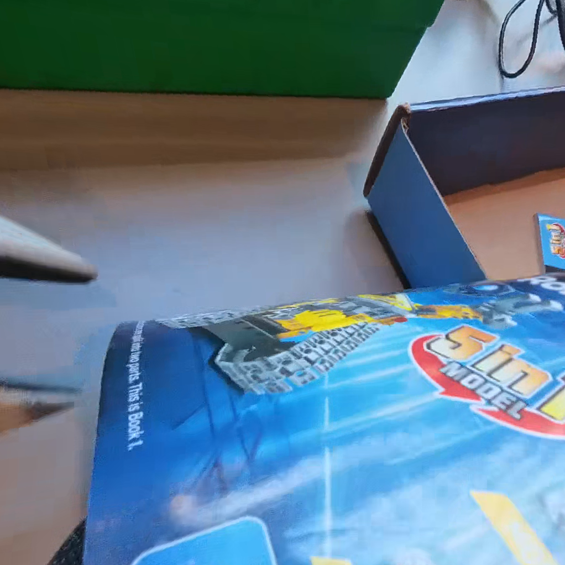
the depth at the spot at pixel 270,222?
Maybe 24.0cm.

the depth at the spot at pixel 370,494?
Maybe 5.9cm.

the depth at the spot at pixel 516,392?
Maybe 7.3cm.

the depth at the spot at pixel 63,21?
Maybe 22.7cm.

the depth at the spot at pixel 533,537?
Maybe 4.9cm.

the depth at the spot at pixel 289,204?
Maybe 24.7cm.

